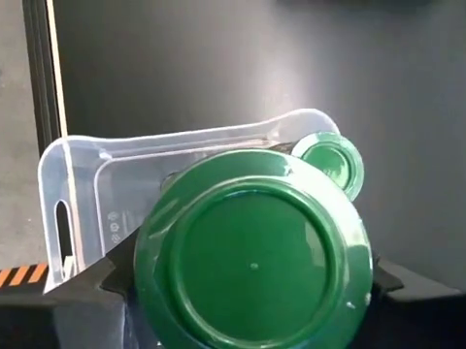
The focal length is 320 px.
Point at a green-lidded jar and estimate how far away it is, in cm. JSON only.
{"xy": [253, 256], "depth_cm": 6.3}
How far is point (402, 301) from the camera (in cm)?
5.6
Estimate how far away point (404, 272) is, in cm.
6.7
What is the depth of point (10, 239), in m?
1.08
